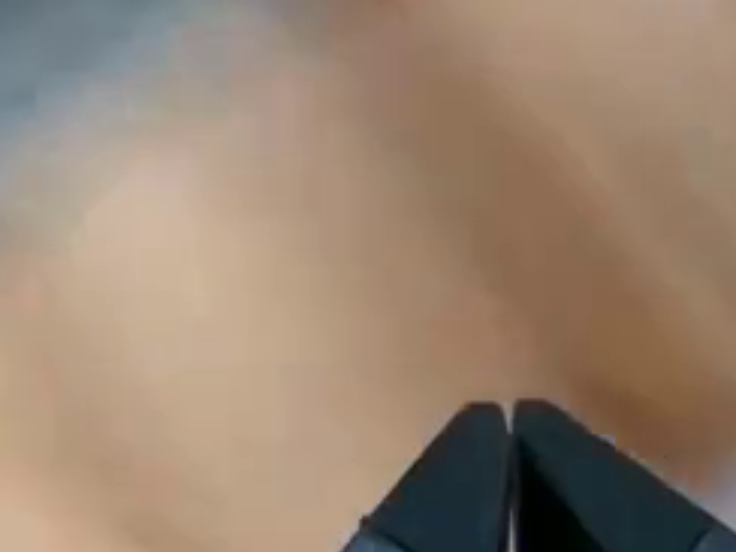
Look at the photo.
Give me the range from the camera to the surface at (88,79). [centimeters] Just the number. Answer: 23.8
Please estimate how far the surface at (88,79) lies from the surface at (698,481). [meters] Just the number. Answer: 0.170
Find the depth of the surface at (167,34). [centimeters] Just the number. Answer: 23.6
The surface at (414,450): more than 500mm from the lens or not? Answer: no
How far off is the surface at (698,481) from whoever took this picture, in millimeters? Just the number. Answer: 211
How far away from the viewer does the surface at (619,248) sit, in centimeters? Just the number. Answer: 21.6
